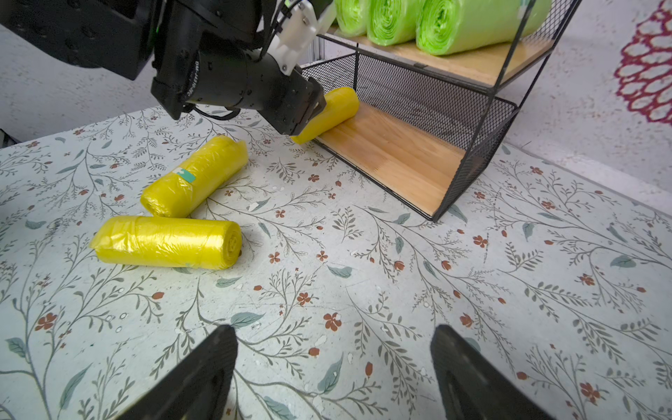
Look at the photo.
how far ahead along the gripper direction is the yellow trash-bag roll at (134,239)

About 130 millimeters, forward only.

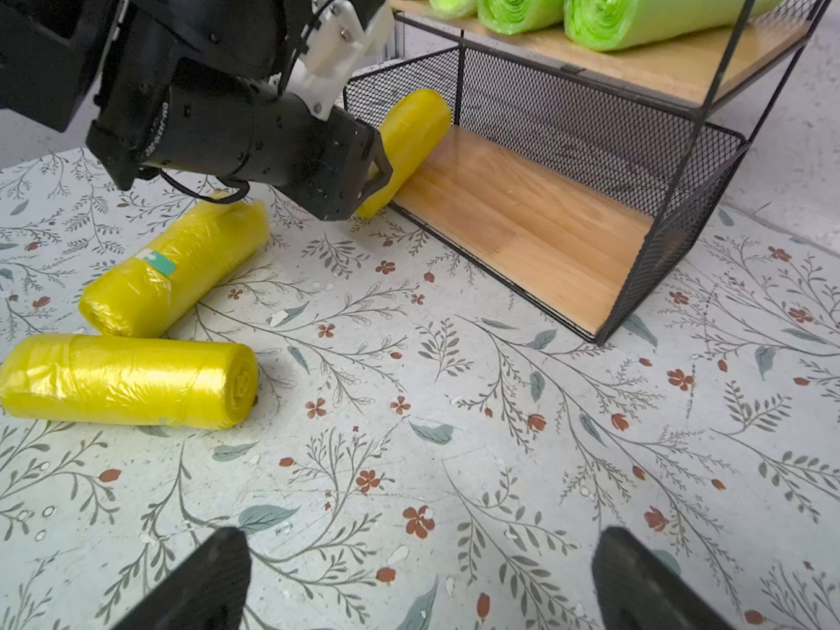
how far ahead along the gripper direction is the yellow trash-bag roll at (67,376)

About 130 millimeters, forward only.

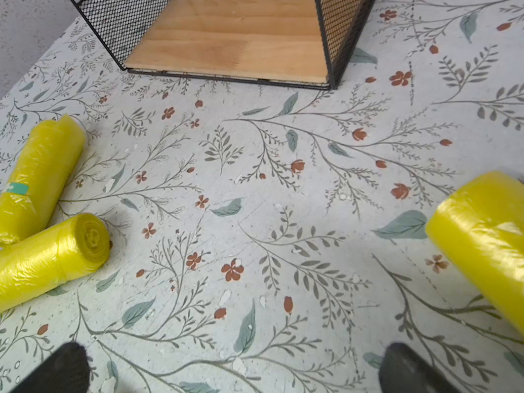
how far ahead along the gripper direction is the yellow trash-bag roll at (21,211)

About 209 millimeters, forward only.

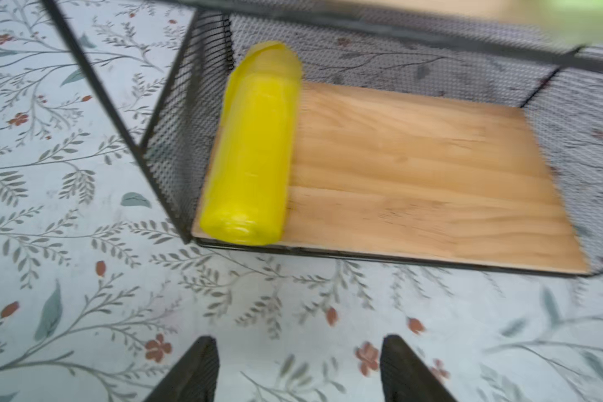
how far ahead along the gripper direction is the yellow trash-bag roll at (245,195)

About 79 millimeters, forward only.

